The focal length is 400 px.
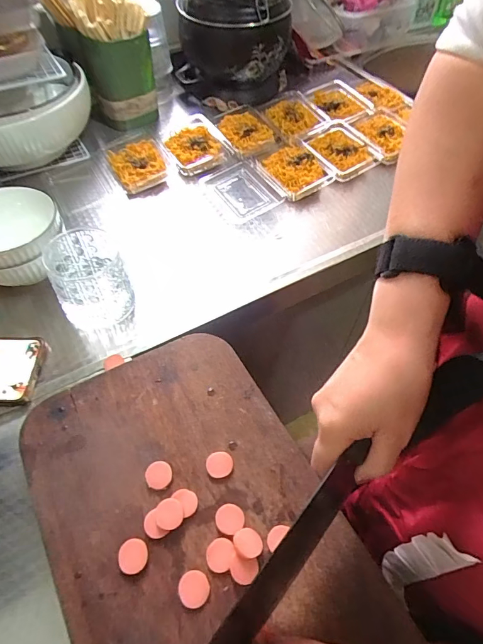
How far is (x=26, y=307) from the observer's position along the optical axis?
1.607ft

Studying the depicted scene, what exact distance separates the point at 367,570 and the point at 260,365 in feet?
2.669

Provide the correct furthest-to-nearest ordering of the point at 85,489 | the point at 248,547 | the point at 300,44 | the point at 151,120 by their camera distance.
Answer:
the point at 300,44 → the point at 151,120 → the point at 85,489 → the point at 248,547

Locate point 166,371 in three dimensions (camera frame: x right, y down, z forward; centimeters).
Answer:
(-7.6, 5.0, 40.7)

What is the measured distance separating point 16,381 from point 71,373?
0.053 metres

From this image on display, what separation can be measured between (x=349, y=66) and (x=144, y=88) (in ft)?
1.428

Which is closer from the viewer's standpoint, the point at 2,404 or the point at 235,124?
the point at 2,404

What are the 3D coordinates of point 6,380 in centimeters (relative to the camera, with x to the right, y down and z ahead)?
(-24.1, 6.0, 41.4)

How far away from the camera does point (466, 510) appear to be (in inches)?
10.95

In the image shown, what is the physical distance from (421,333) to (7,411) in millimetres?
390

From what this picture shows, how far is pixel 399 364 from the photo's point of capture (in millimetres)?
246

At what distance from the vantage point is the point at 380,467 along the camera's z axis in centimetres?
26.1

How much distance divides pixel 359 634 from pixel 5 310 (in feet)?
1.607

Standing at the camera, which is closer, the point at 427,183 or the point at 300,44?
the point at 427,183

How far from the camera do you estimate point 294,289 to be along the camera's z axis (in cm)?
52.1

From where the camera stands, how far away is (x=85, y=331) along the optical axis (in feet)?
1.539

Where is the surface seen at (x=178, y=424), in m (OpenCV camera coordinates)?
(-0.059, 0.095, 0.374)

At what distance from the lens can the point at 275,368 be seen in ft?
3.713

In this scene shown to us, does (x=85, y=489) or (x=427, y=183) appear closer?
(x=427, y=183)

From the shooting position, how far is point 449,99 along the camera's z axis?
247mm

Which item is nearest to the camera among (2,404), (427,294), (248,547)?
(427,294)

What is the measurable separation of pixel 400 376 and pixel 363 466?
2.75 inches

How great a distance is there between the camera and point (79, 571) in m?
0.307
